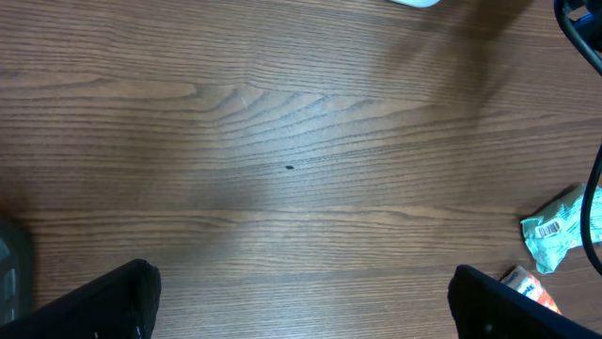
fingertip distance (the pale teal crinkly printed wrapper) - 42.1 centimeters
